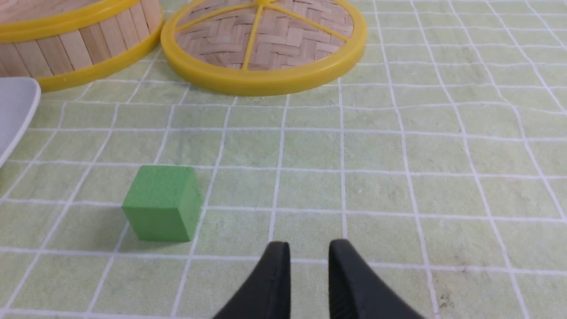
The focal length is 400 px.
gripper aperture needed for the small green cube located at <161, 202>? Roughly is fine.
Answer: That'd be about 2 inches.
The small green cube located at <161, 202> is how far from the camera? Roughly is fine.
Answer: The depth is 9 inches.
